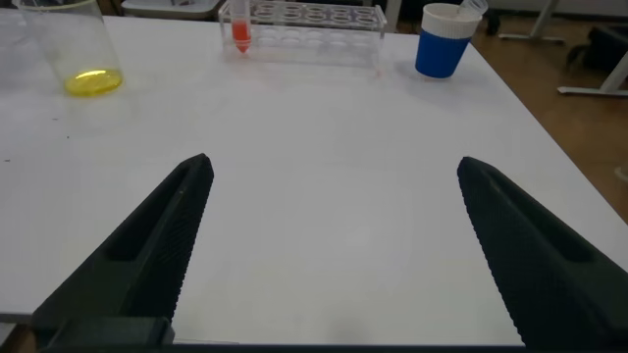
Checking point <223, 143> against point <515, 104>, the one with less depth is point <223, 143>.
Along the camera's viewing axis, point <182, 156> is thirty-three centimetres out.
The range from the camera to point <305, 283> is twenty-four centimetres.
The estimated depth of point <284, 34> from the camera is fifty centimetres.
The camera sees point <606, 163> at a depth of one hundred fifty-four centimetres.
Point <225, 103> is at a depth of forty-one centimetres.
distance from point <515, 104> to point <225, 103> is roughly forty centimetres
